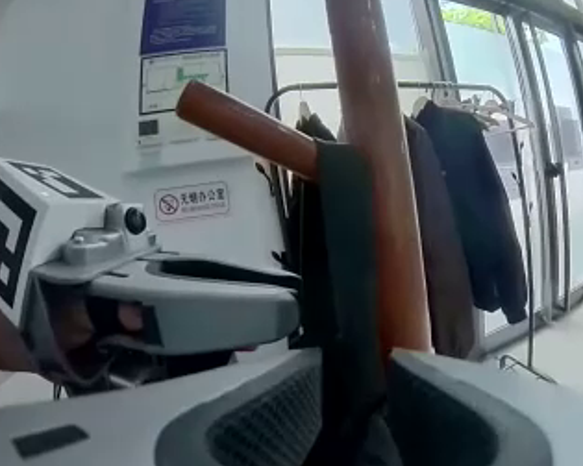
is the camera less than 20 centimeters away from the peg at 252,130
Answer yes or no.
Yes
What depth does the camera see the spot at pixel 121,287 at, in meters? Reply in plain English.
The estimated depth of the spot at pixel 121,287 from the camera is 0.135 meters.
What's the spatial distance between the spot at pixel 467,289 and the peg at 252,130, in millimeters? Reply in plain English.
The Euclidean distance from the spot at pixel 467,289 to the peg at 252,130 measures 795 millimeters.
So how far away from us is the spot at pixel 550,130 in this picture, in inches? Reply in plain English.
The distance from the camera to the spot at pixel 550,130 is 52.0 inches.
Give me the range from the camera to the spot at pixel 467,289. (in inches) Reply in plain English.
The spot at pixel 467,289 lies at roughly 27.0 inches from the camera.
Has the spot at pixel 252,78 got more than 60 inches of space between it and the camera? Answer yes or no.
No
